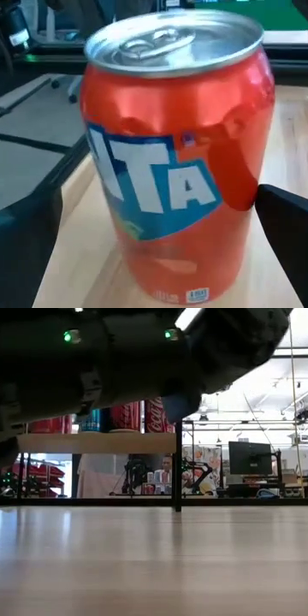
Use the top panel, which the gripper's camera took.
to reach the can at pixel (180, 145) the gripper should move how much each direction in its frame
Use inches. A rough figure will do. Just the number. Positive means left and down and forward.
[0, -1, -1]
